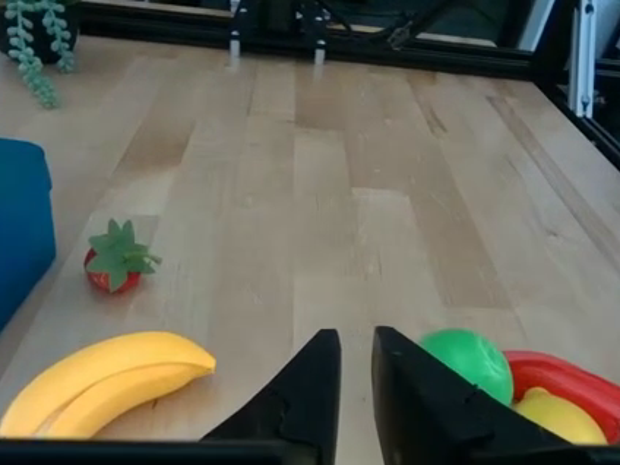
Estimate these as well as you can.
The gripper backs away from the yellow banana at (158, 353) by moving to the right.
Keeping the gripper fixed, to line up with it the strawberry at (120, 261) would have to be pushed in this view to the right.
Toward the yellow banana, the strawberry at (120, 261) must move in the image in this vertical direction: down.
